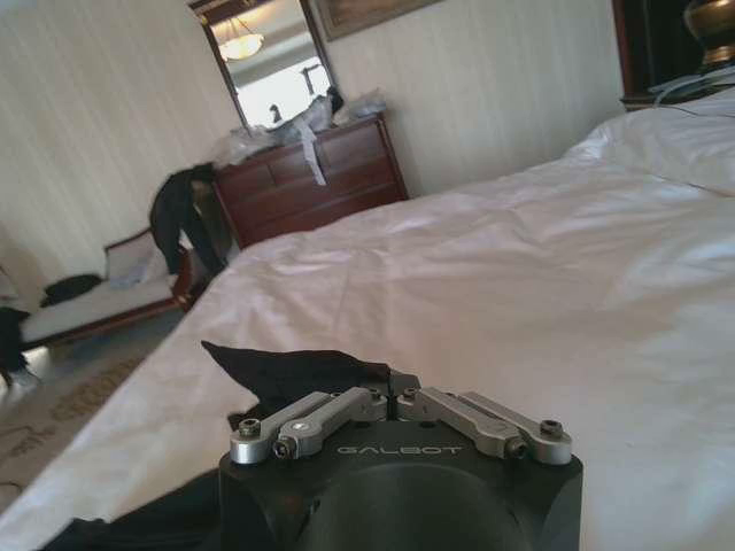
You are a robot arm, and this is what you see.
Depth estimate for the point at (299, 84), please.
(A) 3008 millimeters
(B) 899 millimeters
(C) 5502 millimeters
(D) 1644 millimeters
(A) 3008 millimeters
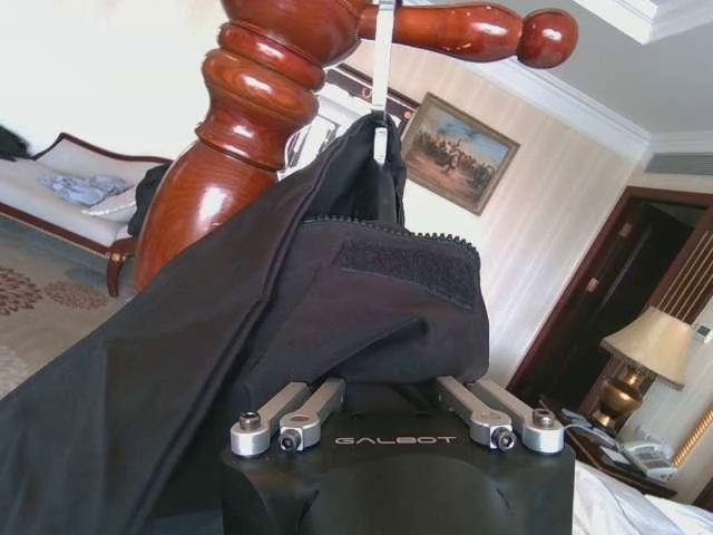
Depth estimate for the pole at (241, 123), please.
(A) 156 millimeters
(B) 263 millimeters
(B) 263 millimeters
